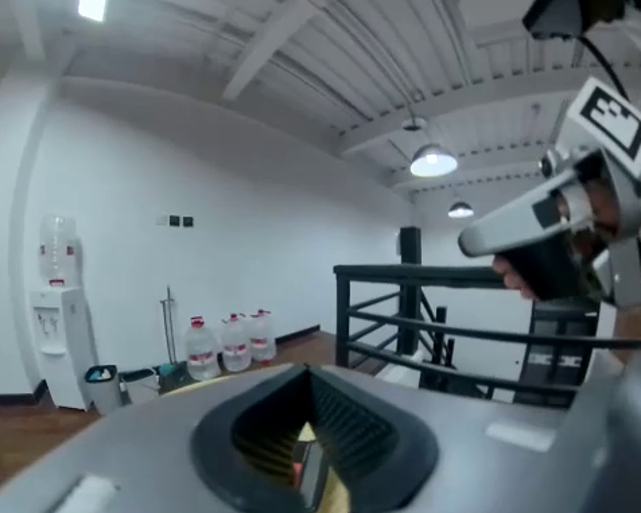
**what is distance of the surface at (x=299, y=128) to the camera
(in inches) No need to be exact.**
92 in

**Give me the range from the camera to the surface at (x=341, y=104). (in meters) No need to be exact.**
2.14 m

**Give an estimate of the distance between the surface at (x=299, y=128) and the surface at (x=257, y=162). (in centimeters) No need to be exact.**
82 cm

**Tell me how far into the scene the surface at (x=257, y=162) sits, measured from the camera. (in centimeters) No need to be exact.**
199 cm

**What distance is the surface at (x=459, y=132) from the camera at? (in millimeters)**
2548 mm

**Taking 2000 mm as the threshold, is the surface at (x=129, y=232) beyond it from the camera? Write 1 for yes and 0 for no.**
0

